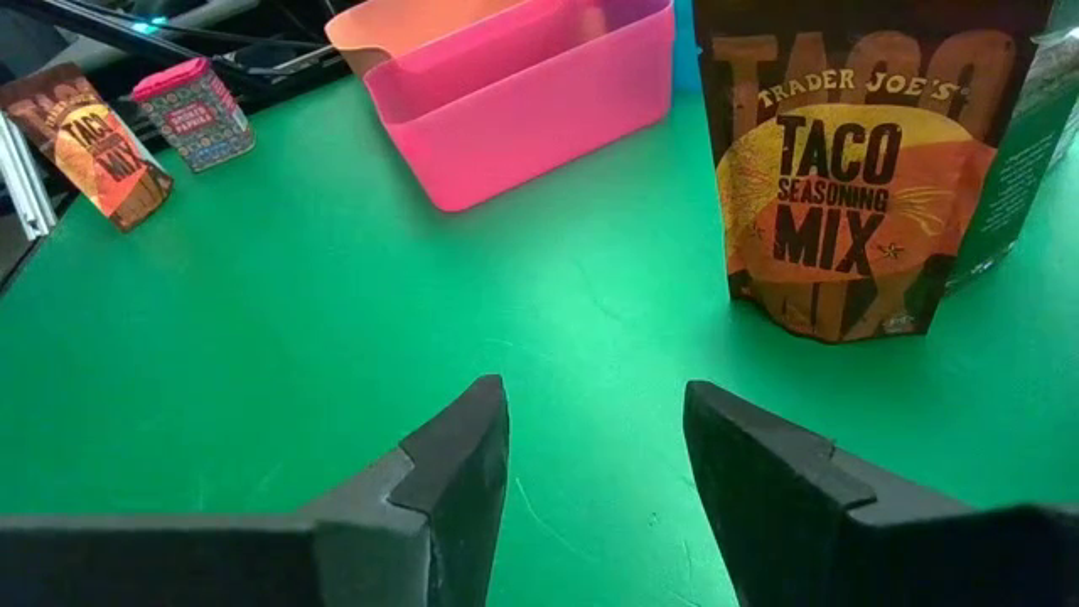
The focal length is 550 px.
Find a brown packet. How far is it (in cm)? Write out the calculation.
Pixel: (51, 102)
Edge pixels: (59, 167), (115, 113)
Size in pixels = √((115 − 59)² + (167 − 113)²) = 78 px
Real size ≈ 6.3 cm
Depth = focal length × real size / size in pixels = 550 × 6.3 / 78 = 44.4 cm
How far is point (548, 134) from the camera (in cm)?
33.2
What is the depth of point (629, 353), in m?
0.23
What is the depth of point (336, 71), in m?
0.62
